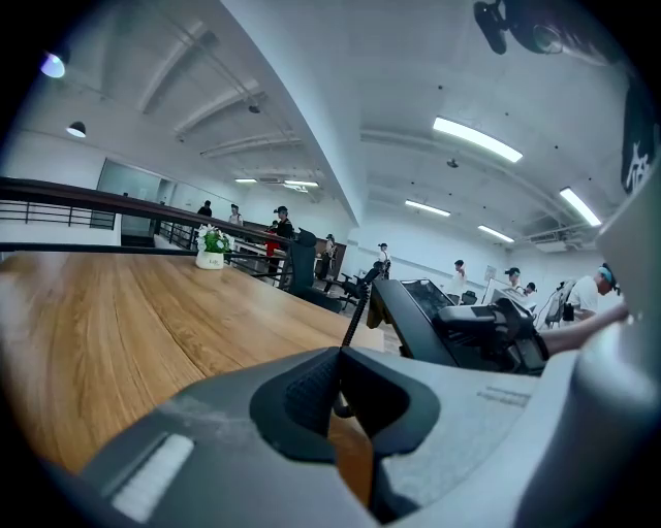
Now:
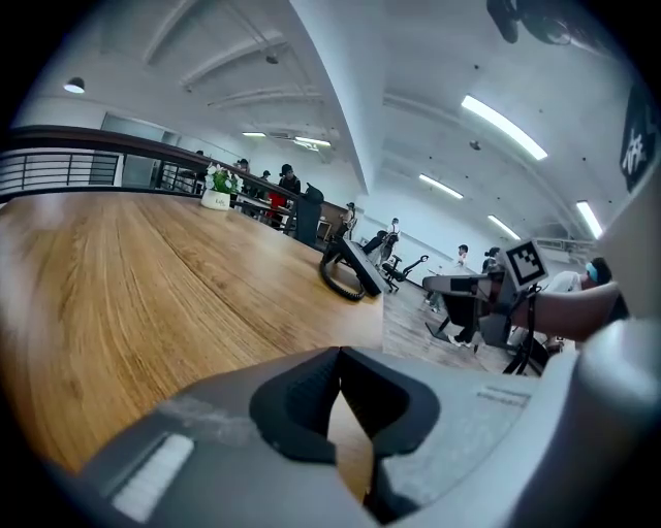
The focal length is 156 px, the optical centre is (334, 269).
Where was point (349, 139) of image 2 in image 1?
[334, 178]
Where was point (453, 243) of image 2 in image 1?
[449, 260]
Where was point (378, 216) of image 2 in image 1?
[372, 246]
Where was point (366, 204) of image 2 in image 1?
[358, 236]
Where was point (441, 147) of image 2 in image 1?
[421, 171]
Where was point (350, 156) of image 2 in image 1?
[337, 193]
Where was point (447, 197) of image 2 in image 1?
[435, 217]
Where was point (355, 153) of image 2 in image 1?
[342, 190]
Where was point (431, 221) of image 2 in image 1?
[424, 242]
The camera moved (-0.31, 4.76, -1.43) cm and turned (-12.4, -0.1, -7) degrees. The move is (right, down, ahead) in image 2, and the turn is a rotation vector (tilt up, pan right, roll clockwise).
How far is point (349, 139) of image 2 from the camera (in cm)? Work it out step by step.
Match in image 1: (334, 178)
Lens distortion: too large to triangulate
Depth by eye ≈ 186.4 cm
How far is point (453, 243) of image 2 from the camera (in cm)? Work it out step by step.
Match in image 1: (449, 260)
Lens distortion: too large to triangulate
Depth by eye ≈ 401.0 cm
